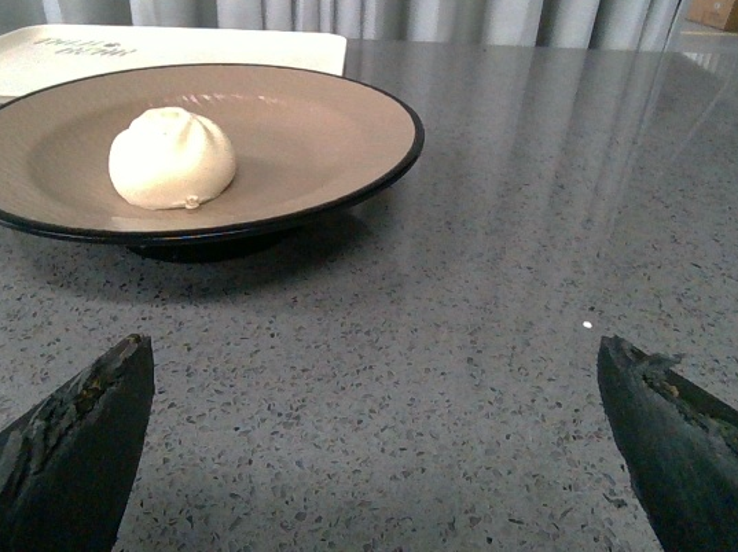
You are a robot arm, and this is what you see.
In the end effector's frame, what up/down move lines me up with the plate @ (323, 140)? Down by 0.042 meters
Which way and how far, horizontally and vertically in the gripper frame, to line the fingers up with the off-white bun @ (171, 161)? Left by 0.072 meters, down by 0.023 meters
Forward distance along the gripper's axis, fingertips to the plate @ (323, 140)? 0.217 meters
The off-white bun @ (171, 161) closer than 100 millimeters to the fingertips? No
